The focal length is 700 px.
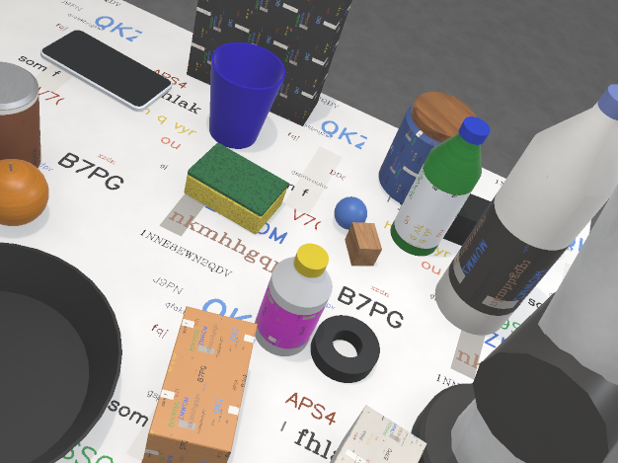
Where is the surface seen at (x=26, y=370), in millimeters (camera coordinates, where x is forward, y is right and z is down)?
(625, -253, 124)

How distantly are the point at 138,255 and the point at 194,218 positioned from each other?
0.275 ft

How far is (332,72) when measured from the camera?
2.199m

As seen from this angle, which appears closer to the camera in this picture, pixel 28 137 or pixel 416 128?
pixel 28 137

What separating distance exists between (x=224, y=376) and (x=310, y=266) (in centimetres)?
12.2

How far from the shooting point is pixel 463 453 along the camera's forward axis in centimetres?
63.2

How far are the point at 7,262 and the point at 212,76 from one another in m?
0.317

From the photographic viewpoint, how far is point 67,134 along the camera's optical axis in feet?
2.722

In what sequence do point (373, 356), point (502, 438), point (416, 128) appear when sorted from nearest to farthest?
point (502, 438)
point (373, 356)
point (416, 128)

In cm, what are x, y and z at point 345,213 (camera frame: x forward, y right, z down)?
(81.9, 4.2, -2.1)

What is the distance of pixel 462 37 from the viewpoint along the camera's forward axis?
255.4 centimetres

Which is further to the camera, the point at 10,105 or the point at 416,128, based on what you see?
the point at 416,128

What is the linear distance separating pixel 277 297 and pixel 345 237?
208 mm

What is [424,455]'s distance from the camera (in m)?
0.640

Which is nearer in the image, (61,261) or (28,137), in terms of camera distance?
(61,261)

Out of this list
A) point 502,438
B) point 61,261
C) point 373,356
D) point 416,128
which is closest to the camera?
point 502,438

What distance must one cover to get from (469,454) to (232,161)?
1.352 ft

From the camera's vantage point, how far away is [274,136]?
0.923 metres

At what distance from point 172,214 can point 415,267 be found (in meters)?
0.291

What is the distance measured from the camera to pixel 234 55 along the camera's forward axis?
86.2 centimetres

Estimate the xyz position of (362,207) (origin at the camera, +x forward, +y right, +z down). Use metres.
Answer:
(0.824, 0.063, -0.028)

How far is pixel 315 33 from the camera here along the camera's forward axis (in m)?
0.850

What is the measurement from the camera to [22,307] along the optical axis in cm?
66.4
